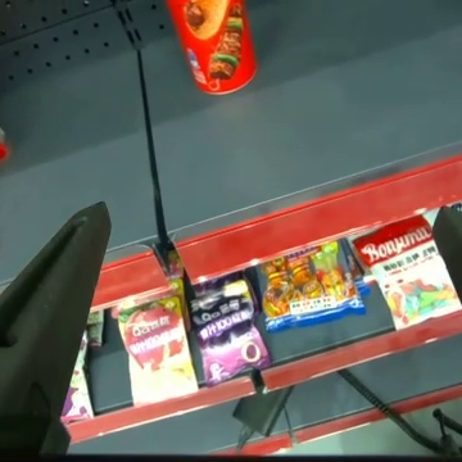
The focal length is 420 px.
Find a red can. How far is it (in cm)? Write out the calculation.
Position in the image: (212, 46)
Endpoints: (183, 49), (250, 37)
Span in pixels = sqrt((250 - 183)^2 + (49 - 37)^2) = 68 px
Physical span: about 6.3 cm
Depth = focal length * physical span / span in pixels = 420 * 6.3 / 68 = 38.9 cm
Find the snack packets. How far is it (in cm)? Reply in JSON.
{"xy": [315, 282], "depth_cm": 68.8}
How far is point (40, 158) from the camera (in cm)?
42.3
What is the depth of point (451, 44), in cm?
38.1
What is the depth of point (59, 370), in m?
0.094
